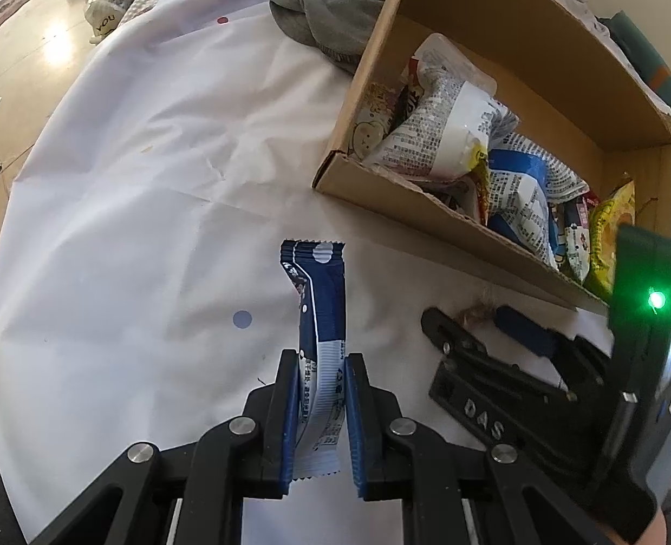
- viewer distance to the spot at pixel [428, 165]: 6.2 in.
- sensor-to-spot at pixel [336, 486] distance: 6.3 in.
- the spot at pixel [251, 435] camera distance: 2.9 in.
- the spot at pixel [126, 122] z distance from camera: 7.5 in.
- the spot at pixel [251, 435] to the spot at pixel [336, 486] dist: 4.8 in.
- the spot at pixel [387, 173] depth from viewpoint: 5.1 in.
- direct distance the spot at pixel [387, 173]–the spot at pixel [545, 416]: 4.7 in.
